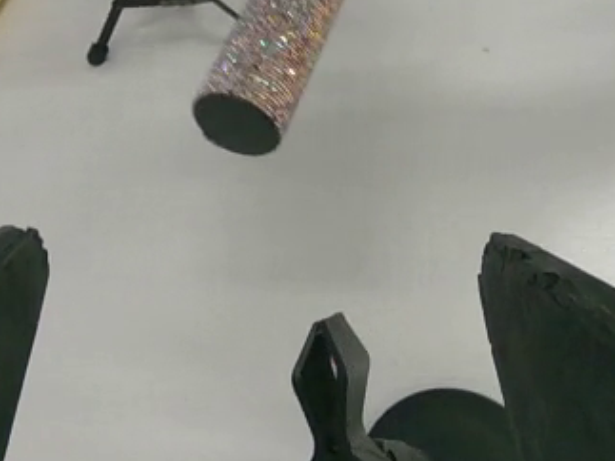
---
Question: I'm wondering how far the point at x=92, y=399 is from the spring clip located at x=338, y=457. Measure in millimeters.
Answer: 342

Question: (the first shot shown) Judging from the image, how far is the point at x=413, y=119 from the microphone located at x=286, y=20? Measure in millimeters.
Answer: 246

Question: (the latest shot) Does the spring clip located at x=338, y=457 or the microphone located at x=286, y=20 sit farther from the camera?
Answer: microphone

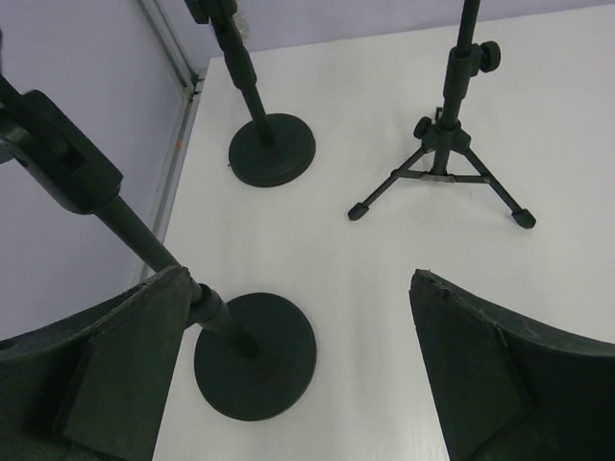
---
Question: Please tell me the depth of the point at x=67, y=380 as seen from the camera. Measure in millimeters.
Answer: 72

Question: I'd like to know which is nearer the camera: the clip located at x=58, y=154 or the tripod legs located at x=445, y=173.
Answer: clip

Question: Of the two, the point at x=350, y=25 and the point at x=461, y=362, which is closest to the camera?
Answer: point at x=461, y=362

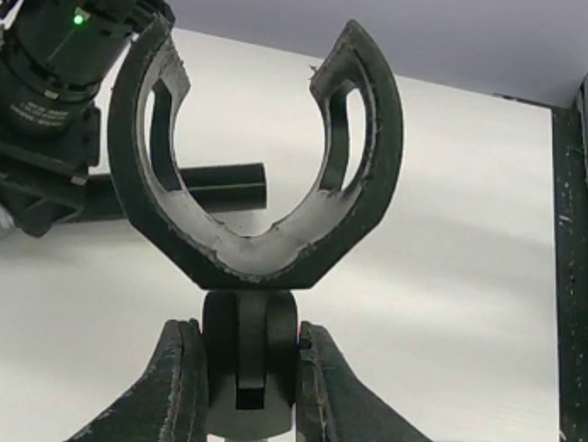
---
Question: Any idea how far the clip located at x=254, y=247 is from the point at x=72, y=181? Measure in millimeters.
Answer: 326

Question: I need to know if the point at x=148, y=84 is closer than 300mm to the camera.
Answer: yes

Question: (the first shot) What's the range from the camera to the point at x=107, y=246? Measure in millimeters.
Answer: 584

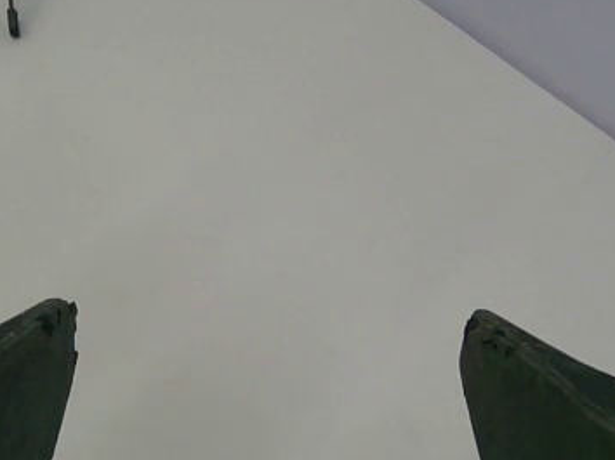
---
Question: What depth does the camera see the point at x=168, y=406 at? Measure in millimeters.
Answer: 431

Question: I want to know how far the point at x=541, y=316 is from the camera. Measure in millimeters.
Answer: 534

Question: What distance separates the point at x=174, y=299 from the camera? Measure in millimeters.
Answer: 469

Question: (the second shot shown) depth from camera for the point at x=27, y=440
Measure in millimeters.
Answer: 65

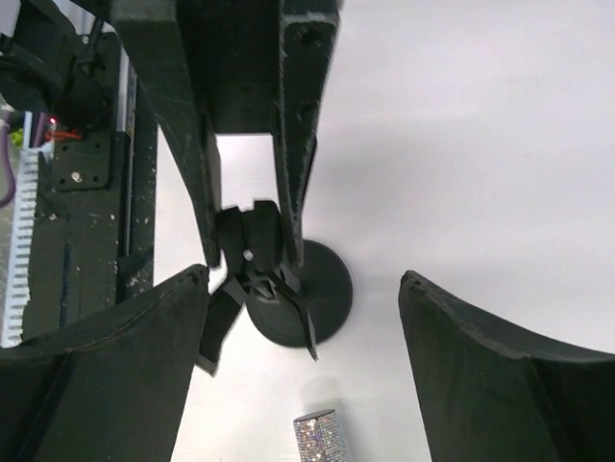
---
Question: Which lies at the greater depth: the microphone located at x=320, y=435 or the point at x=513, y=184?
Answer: point at x=513, y=184

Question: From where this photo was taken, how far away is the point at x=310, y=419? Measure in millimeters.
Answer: 315

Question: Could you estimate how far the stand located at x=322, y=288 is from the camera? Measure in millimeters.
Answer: 374

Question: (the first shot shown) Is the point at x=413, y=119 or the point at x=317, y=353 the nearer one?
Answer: point at x=317, y=353

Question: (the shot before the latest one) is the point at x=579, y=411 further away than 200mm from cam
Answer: no

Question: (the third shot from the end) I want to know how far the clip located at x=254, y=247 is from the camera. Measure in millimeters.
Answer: 130

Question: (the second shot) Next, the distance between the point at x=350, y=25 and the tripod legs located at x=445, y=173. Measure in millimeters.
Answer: 298

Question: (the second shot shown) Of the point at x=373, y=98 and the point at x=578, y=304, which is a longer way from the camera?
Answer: point at x=373, y=98

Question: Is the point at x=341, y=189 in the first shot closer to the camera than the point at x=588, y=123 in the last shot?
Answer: no

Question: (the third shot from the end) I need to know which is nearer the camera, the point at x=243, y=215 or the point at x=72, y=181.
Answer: point at x=72, y=181

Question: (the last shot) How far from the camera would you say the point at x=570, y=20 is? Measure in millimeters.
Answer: 415

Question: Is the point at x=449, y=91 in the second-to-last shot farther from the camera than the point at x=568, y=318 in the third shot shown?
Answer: yes

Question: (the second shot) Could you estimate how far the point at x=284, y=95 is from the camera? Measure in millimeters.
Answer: 526

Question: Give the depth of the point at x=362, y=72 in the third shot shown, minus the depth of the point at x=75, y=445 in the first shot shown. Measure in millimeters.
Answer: -416

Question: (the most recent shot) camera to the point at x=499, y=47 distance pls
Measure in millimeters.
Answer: 416

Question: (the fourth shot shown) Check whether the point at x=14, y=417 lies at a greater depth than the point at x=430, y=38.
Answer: no

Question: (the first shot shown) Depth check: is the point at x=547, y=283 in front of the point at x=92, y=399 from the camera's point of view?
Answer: yes

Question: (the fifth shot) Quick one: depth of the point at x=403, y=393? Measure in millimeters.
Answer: 359

